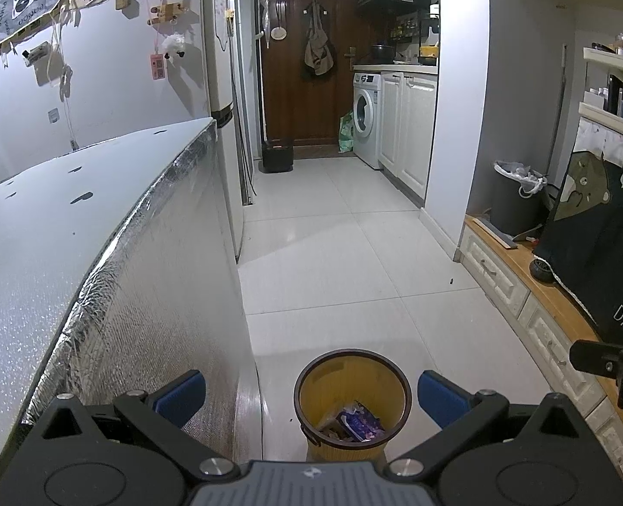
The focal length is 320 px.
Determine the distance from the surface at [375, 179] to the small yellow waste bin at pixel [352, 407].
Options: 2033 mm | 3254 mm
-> 2033 mm
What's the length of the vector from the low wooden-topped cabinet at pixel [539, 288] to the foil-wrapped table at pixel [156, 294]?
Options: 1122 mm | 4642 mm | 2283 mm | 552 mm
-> 1122 mm
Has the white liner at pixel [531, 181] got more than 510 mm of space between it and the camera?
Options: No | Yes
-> Yes
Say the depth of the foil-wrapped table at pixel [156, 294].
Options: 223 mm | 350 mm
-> 223 mm
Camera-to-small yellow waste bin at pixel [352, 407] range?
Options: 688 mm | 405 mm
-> 688 mm
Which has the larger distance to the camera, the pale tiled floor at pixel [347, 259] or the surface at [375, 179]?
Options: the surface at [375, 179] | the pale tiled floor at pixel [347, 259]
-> the surface at [375, 179]
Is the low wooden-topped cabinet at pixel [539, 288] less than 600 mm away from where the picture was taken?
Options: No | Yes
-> No
